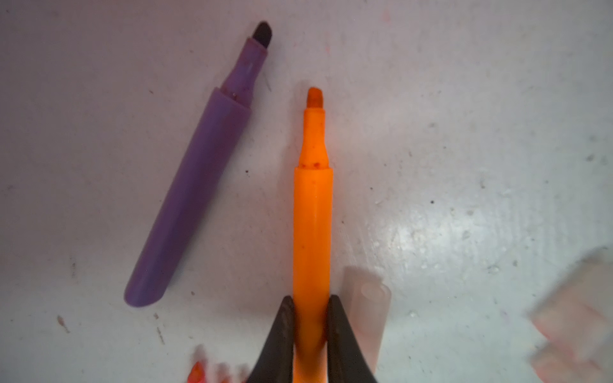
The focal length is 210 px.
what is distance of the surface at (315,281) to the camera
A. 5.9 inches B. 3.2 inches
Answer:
B
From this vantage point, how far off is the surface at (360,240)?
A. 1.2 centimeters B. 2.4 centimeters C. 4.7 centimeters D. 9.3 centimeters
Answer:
D
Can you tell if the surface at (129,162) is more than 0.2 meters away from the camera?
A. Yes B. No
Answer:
B
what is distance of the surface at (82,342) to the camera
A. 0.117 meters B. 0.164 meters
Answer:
A
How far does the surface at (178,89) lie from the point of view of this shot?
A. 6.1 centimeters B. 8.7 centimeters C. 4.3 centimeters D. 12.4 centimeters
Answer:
B
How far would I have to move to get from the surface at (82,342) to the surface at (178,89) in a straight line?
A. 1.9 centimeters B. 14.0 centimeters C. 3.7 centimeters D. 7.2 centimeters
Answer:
B
